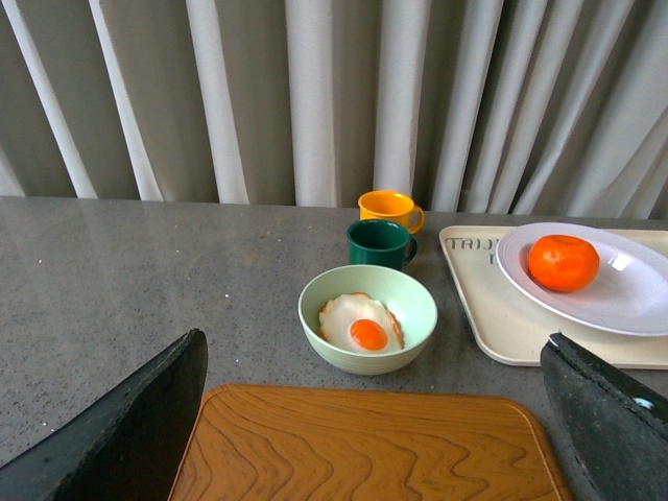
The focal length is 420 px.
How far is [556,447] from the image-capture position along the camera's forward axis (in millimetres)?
333

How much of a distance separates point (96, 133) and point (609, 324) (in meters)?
0.768

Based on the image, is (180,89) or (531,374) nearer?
(531,374)

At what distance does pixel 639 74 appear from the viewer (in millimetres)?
551

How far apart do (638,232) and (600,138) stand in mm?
157

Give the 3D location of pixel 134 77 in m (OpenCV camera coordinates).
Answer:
(-0.278, -0.250, 0.578)

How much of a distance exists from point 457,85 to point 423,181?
0.549ft

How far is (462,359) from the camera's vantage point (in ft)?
1.355

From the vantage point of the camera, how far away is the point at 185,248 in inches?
23.06

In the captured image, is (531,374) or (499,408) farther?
(531,374)

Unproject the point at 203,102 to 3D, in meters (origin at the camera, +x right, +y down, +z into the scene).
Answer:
(-0.202, -0.238, 0.643)

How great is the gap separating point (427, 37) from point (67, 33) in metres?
0.499

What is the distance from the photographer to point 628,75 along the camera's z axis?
1.846 ft

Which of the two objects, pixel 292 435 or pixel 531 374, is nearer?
pixel 292 435

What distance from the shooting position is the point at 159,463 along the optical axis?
79mm

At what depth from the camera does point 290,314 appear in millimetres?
467

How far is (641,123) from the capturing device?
0.575 meters
